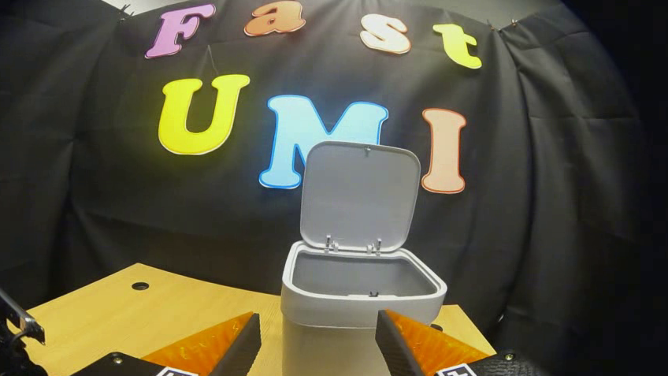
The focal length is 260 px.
<question>Camera-to-bin at pixel (361, 312) range?</question>
<answer>The camera is 23.3 centimeters from the bin at pixel (361, 312).</answer>
<question>Looking at this photo, would you say point (473, 109) is nearer to the camera than point (370, 280)? Answer yes or no.</question>
<answer>No.</answer>
<question>How far does the camera sit from point (338, 150)?</question>
<answer>That's 39.3 centimeters.</answer>
